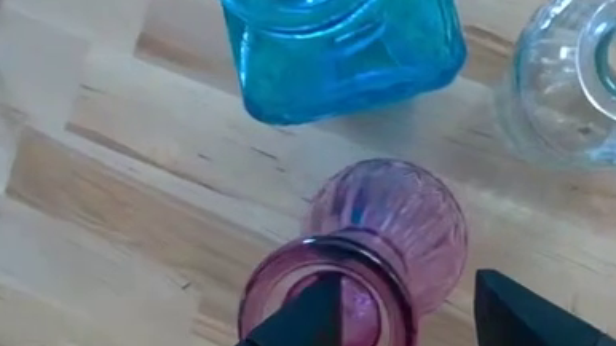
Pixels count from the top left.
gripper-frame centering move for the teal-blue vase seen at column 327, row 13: Left by 1.8 centimeters / up by 5.5 centimeters.
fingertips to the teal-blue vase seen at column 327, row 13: 6.2 centimeters.
